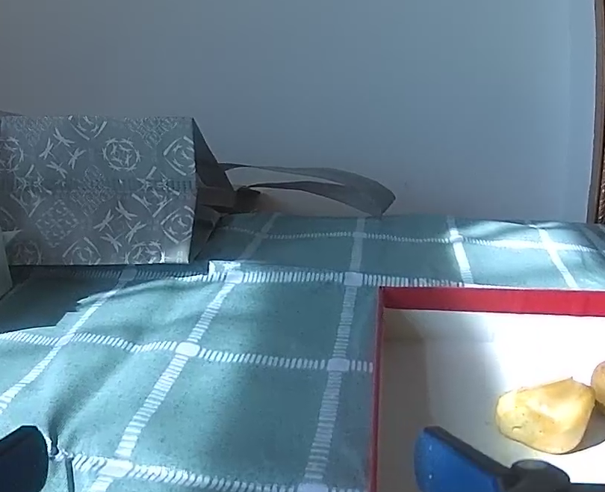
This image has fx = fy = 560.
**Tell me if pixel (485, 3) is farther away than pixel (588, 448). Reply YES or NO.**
YES

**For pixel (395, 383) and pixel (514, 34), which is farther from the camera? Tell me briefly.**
pixel (514, 34)

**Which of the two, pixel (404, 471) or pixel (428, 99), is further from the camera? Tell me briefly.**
Looks like pixel (428, 99).

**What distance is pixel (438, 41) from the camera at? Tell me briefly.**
It's roughly 25.1 inches from the lens.

